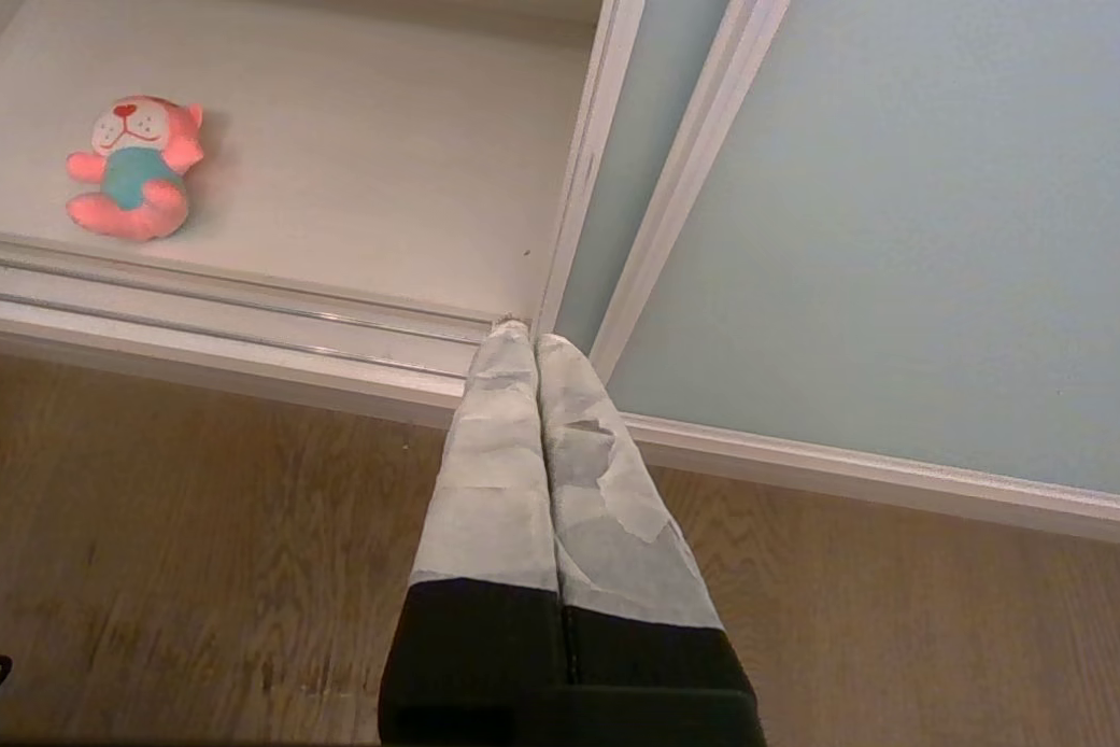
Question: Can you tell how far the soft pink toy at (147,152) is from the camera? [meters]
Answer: 0.698 meters

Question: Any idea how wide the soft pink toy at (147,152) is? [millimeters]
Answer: 117 millimeters

